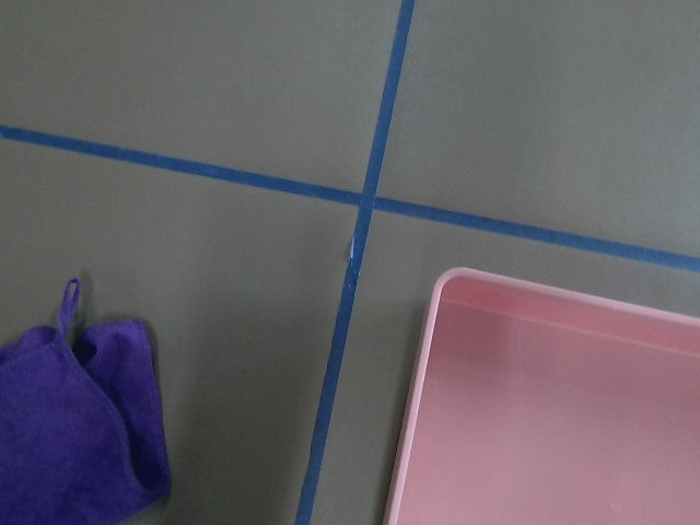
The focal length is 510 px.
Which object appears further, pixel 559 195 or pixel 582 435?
pixel 559 195

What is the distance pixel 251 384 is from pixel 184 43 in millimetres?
268

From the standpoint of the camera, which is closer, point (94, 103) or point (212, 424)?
point (212, 424)

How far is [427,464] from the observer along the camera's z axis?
0.352 m

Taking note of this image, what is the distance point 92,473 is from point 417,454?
226 millimetres

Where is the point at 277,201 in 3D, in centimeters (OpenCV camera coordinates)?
(-5.6, -4.4, 37.9)

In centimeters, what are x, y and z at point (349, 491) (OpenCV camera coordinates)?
(-0.1, 16.1, 35.3)

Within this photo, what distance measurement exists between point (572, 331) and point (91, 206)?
1.201 feet

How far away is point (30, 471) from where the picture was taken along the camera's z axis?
1.138 feet

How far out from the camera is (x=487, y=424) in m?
0.354

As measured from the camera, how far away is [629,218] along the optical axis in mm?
372

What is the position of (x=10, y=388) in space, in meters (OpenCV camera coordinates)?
(-0.224, 0.084, 0.330)

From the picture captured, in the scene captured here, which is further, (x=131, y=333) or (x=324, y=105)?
(x=324, y=105)

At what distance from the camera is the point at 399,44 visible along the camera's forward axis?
15.41 inches

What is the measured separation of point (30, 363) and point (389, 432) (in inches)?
9.66

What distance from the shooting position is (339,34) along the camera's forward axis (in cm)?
39.4

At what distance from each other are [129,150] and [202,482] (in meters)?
0.252

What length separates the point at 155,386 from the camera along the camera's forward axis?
1.182 ft

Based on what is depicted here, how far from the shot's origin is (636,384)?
35.3 centimetres

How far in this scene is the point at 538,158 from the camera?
14.90 inches

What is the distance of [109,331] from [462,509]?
27.3 cm
